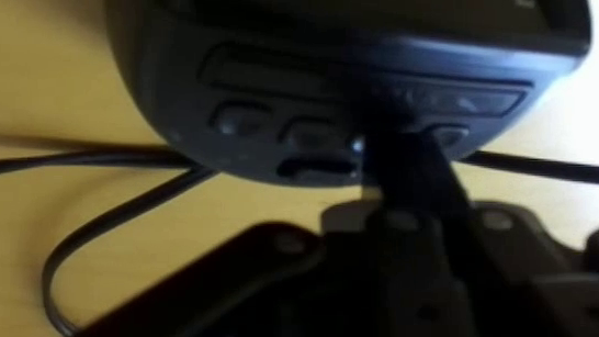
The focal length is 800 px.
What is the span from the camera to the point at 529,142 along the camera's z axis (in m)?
0.25

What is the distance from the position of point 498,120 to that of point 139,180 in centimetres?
10.1

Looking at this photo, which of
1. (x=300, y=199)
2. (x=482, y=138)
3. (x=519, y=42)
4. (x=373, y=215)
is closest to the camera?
(x=373, y=215)

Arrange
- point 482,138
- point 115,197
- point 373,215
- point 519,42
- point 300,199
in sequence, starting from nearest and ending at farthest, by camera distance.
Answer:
point 373,215 < point 519,42 < point 482,138 < point 115,197 < point 300,199

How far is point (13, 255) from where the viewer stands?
0.24 metres

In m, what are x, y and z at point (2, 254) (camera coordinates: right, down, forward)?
(-0.087, 0.025, 0.235)

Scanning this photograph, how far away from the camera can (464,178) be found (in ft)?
0.84

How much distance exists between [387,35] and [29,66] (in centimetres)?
8.7

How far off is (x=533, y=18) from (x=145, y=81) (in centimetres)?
7.5

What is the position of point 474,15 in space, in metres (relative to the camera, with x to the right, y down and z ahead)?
(0.032, -0.028, 0.149)

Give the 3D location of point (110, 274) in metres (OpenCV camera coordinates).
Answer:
(-0.061, 0.034, 0.257)

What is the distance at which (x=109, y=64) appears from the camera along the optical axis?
185mm

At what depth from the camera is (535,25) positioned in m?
0.15

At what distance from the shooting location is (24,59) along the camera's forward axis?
178mm

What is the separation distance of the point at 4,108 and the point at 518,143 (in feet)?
0.49

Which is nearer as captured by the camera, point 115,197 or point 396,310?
point 396,310

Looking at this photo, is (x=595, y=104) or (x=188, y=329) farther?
(x=595, y=104)

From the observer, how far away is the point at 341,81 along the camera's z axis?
147mm

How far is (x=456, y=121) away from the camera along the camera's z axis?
0.16 meters

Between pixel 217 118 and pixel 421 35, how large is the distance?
1.58 inches

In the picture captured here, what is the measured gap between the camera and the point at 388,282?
10.5cm
